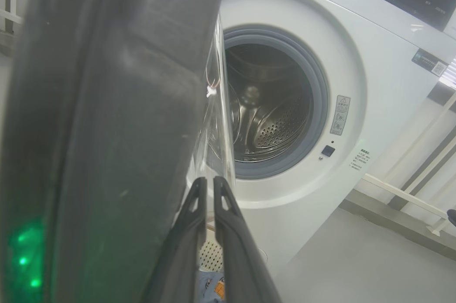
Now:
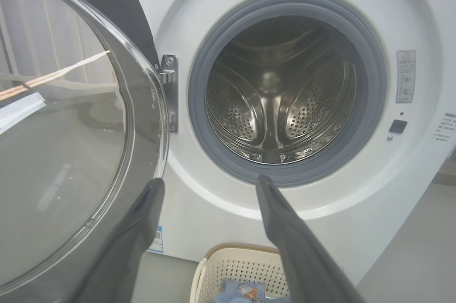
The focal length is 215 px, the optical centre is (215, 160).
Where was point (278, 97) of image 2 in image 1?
[255, 109]
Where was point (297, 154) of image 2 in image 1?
[253, 155]
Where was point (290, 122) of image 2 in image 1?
[259, 134]
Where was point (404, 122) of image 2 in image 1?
[333, 149]
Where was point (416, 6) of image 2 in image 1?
[357, 67]
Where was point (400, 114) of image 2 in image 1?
[331, 142]
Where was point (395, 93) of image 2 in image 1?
[330, 125]
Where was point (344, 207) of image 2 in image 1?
[277, 204]
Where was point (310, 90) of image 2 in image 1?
[282, 111]
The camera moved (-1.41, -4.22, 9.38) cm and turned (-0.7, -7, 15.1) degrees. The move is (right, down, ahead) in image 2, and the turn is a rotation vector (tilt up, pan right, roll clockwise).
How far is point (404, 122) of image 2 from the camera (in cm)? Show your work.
In image 1: (333, 149)
Lens distortion: too large to triangulate
Depth by eye: about 35.3 cm
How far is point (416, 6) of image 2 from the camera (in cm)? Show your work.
In image 1: (357, 67)
Lens distortion: too large to triangulate
Depth by eye: about 27.4 cm
